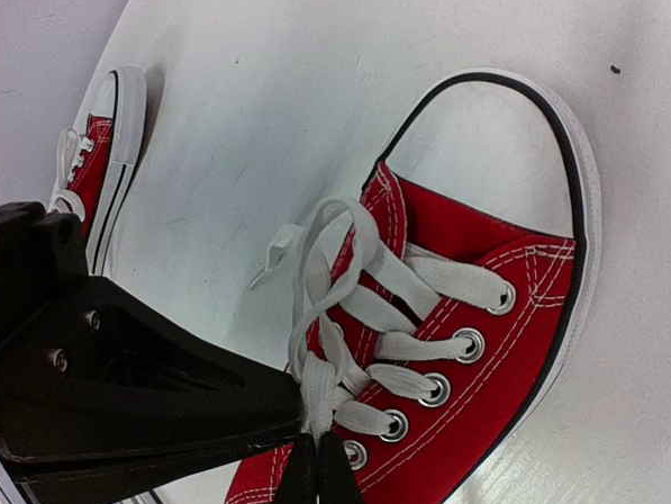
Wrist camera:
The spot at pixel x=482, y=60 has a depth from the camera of 15 centimeters.
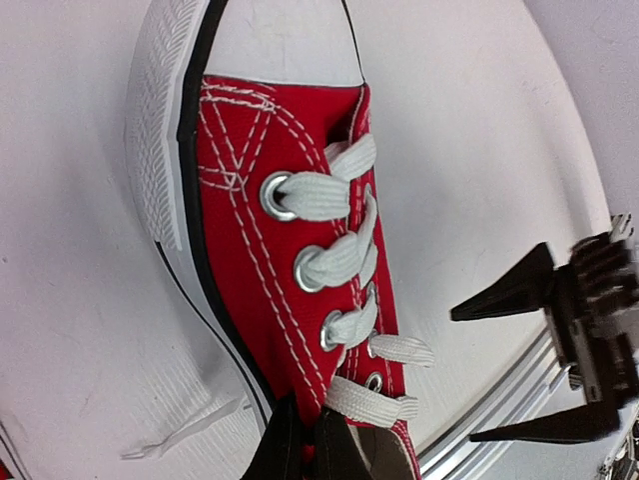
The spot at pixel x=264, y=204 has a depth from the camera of 7 centimeters.
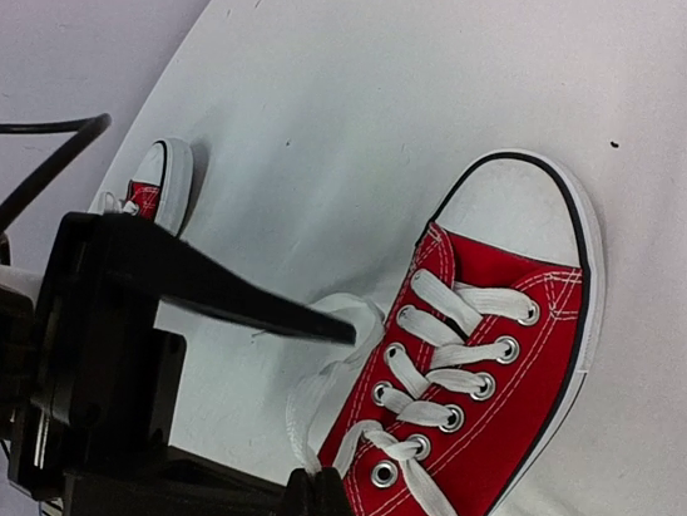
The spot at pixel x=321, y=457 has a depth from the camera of 16 centimeters.
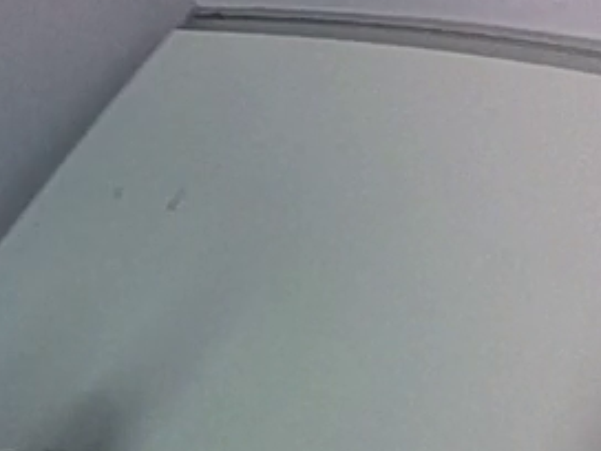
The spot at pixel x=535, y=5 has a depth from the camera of 55 centimeters.
